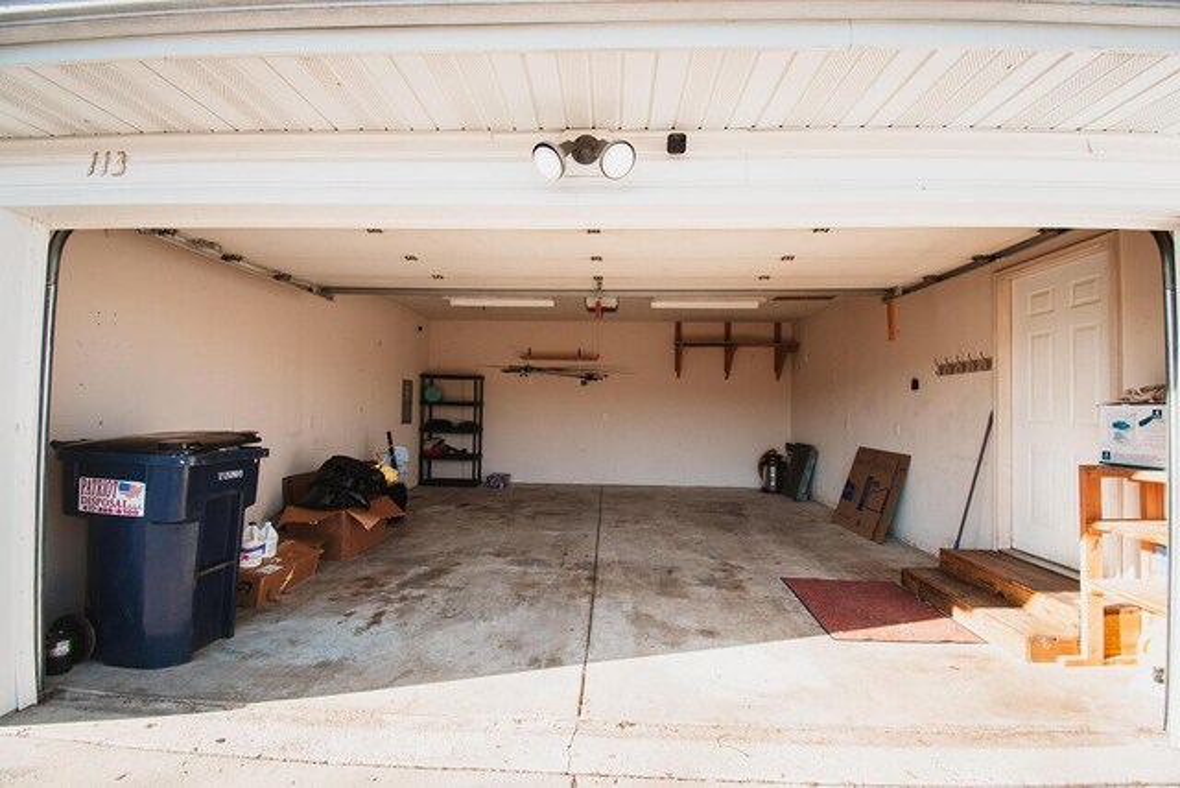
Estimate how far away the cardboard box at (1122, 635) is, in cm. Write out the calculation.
Edges: (1122, 606), (1122, 658)
Physical span ~ 27.3 cm
Span in the image = 658 - 606 = 52 px
Focal length ~ 530 px
Distance from the camera = focal length * physical span / span in the image = 530 * 27.3 / 52 = 278.2 cm
